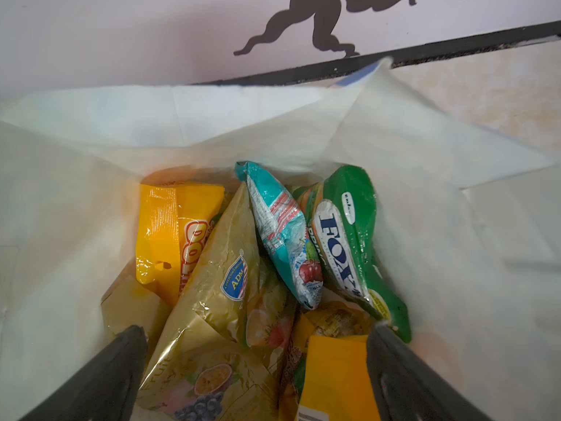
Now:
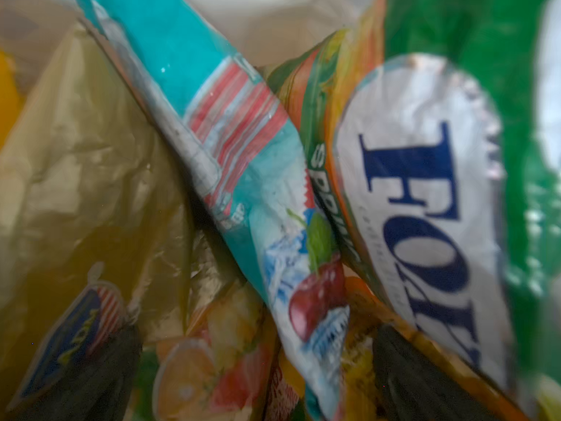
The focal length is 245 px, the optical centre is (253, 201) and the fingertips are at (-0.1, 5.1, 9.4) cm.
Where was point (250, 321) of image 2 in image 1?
[280, 302]
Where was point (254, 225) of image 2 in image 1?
[287, 245]
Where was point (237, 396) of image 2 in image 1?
[279, 339]
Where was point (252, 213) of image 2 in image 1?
[286, 241]
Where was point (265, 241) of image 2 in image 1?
[291, 249]
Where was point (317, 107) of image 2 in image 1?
[310, 206]
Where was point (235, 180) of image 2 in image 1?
[281, 229]
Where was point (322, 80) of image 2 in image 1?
[312, 197]
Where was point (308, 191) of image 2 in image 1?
[306, 232]
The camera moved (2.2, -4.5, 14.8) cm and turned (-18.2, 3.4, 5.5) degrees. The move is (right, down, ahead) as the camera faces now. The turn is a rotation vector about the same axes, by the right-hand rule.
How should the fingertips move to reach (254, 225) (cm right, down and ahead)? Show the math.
In image 1: (287, 245)
Lens distortion: small, but non-square pixels can throw off triangulation
Depth: about 7.7 cm
Right of the camera = (x - centre x) * depth / focal length = (254 - 253) * 7.7 / 245 = 0.0 cm
Down from the camera = (y - centre y) * depth / focal length = (225 - 201) * 7.7 / 245 = 0.8 cm
Offset = (right, down, depth) - fingertips = (0.0, 0.8, 7.7) - (-0.1, 5.1, 9.4) = (0.1, -4.3, -1.7) cm
Between the fingers? no
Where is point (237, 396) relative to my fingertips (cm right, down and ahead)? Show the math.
In image 1: (279, 339)
Lens distortion: small
Without the rotation = (279, 339) rotated by (18.2, -3.4, -5.5) degrees = (270, 247)
Shift in y = 247 - 396 = -149 px
Pixels from centre = 247 - 201 = 46 px
Depth = (focal length * move down - pixels from centre * move ahead) / shift = (245 * (-4.5) - 46 * 14.8) / (-149) = (-1102.5 - 680.8) / (-149) = -1783.3 / (-149) = 12.0 cm
Right of the camera: about -0.8 cm
Down from the camera: about 9.0 cm
Offset = (right, down, depth) - fingertips = (-0.8, 9.0, 12.0) - (-0.1, 5.1, 9.4) = (-0.7, 3.9, 2.6) cm
Between the fingers? no
